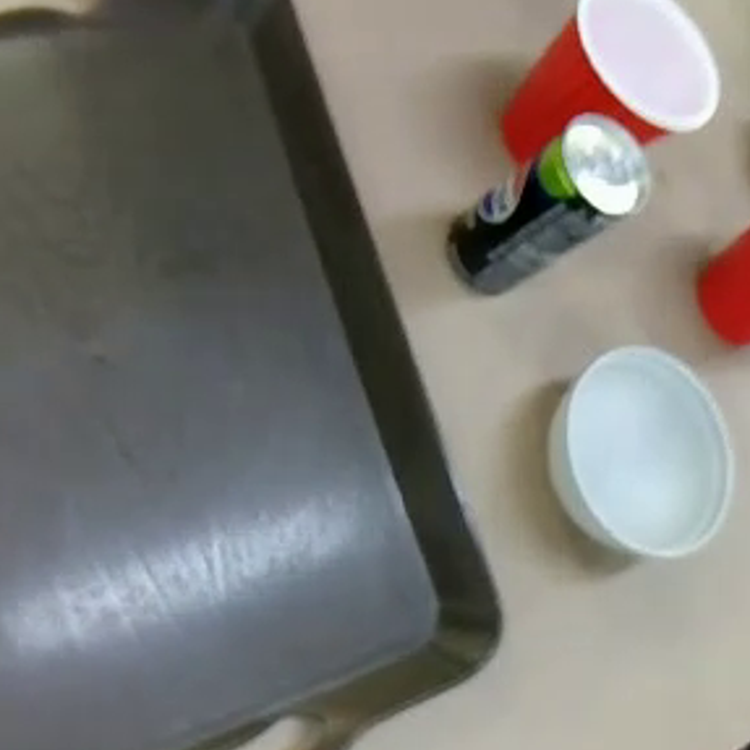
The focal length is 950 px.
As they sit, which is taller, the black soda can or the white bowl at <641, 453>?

the black soda can

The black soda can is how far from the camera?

16.9 inches

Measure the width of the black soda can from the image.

1.7 inches

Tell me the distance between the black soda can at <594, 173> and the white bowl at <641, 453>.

6.3 inches

